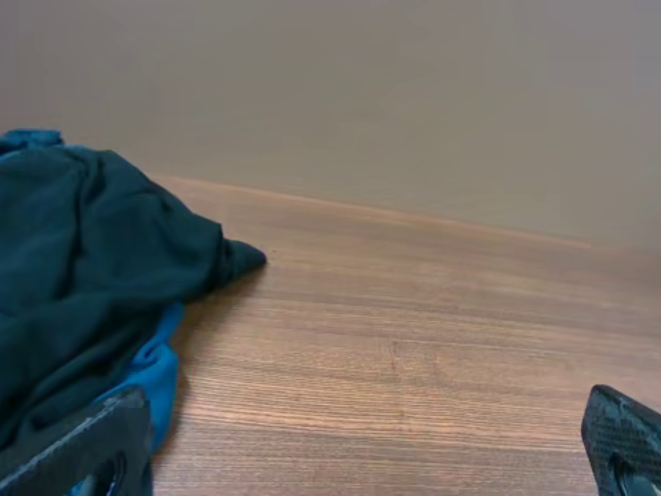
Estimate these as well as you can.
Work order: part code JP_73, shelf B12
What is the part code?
The part code is JP_73.
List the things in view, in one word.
Fabric
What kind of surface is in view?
It is a brown surface with a wood grain.
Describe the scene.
Dark and bright blue fabric lies bunched up at the left of a brown wood-grain surface. A plain beige wall stands behind it, and dark gripper fingers show at the lower corners. The rest of the surface is clear.
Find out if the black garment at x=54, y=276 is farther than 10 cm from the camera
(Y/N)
Y
